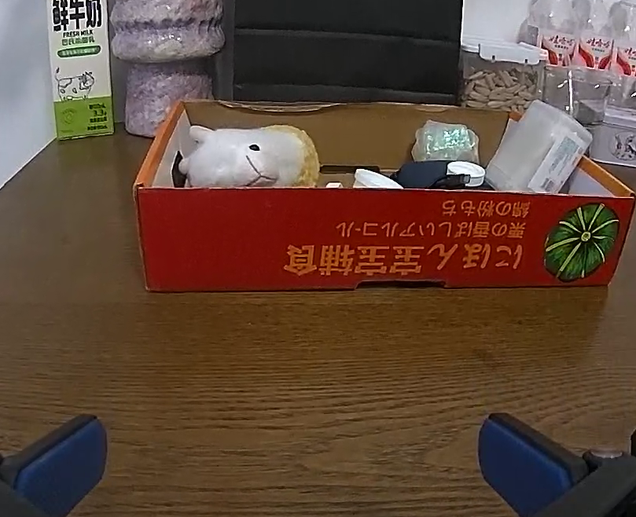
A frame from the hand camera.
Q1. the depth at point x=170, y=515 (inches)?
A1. Approximately 8.4 in.

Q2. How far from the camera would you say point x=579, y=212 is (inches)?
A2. Approximately 14.1 in.

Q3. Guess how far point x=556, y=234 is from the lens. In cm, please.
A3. Approximately 36.6 cm.

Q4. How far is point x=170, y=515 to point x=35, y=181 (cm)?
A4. Approximately 43.1 cm.

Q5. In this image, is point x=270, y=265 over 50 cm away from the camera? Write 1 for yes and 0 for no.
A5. 0

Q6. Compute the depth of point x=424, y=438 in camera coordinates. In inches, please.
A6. Approximately 10.2 in.

